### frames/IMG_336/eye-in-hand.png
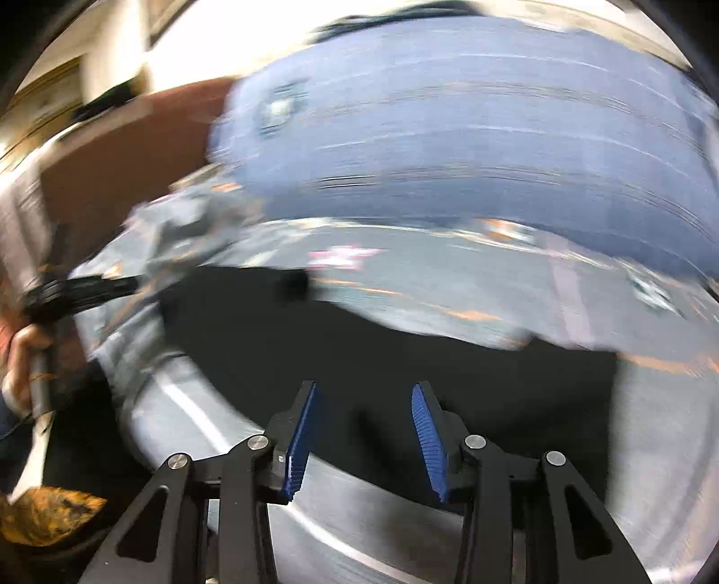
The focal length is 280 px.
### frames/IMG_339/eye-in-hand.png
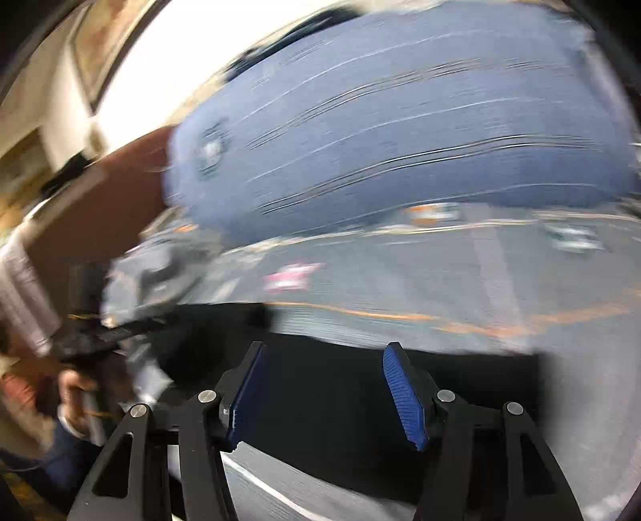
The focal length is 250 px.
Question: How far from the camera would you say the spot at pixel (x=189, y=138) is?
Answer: 21.9 inches

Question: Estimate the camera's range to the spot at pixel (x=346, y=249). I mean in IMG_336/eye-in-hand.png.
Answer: 14.9 inches

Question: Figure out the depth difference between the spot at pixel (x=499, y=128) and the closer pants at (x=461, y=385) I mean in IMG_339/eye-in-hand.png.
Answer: 4.5 inches

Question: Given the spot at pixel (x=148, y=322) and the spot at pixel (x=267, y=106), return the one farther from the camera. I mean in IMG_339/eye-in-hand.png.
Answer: the spot at pixel (x=267, y=106)

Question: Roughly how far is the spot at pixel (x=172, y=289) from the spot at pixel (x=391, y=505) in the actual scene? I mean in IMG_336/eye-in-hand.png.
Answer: 16.5 inches

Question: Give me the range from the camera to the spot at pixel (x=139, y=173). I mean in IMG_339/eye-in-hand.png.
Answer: 25.2 inches

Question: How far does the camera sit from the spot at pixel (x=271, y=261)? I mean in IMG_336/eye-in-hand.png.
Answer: 15.9 inches

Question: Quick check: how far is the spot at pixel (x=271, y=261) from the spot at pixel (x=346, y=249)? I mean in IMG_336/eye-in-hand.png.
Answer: 4.7 inches

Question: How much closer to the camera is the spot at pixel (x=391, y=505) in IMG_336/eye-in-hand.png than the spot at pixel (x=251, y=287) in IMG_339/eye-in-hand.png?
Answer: 11.5 inches

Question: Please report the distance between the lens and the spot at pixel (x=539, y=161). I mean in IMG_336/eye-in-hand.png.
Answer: 12.2 inches

